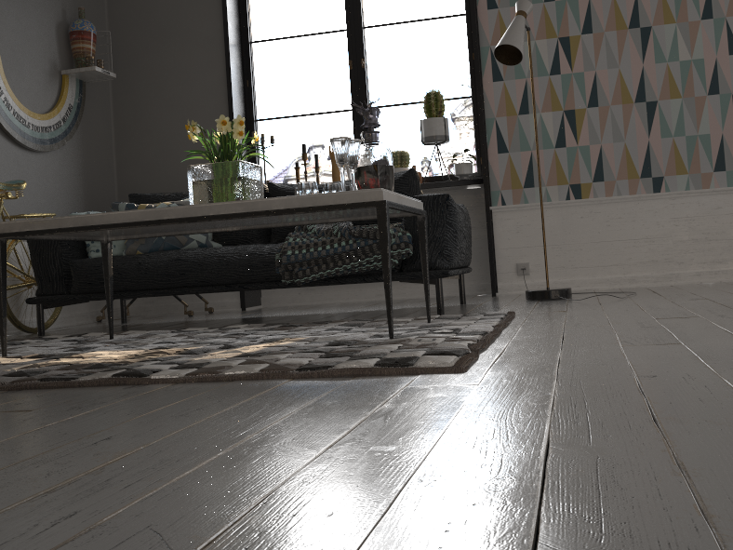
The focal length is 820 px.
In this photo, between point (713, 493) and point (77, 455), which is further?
point (77, 455)

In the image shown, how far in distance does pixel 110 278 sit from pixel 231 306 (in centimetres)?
229

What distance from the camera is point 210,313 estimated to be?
5.87 metres

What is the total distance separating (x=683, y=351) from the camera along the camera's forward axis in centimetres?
199

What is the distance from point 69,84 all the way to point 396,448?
5111 millimetres

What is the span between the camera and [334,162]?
19.1ft

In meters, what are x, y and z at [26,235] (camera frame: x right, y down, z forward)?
(-1.20, -0.14, 2.96)

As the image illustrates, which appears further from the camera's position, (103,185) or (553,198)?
(103,185)

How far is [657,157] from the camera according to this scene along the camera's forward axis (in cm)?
521

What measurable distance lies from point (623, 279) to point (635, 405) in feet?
13.4

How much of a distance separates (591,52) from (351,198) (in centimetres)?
327

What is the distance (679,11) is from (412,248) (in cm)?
269

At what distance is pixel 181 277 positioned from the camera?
4172mm

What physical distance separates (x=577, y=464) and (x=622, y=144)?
460 cm

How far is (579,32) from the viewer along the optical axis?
17.4 feet

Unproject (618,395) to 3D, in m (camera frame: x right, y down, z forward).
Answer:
(0.45, 0.22, 1.47)

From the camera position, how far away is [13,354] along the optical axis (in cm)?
319

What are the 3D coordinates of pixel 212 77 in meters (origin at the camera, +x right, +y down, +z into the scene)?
(-1.12, -1.43, 5.96)

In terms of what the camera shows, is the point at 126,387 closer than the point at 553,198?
Yes

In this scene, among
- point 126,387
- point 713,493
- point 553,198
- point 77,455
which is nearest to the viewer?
point 713,493

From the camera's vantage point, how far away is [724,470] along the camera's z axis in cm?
95

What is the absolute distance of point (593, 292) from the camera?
16.1 feet

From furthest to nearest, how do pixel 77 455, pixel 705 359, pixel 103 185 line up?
1. pixel 103 185
2. pixel 705 359
3. pixel 77 455
